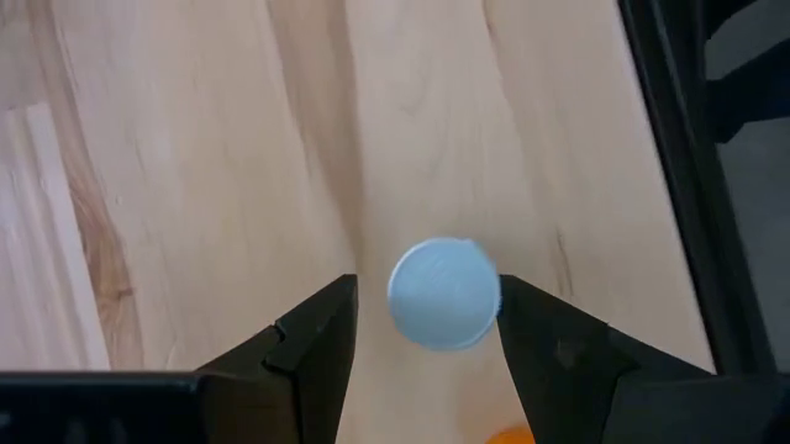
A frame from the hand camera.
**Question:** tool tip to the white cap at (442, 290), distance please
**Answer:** 20mm

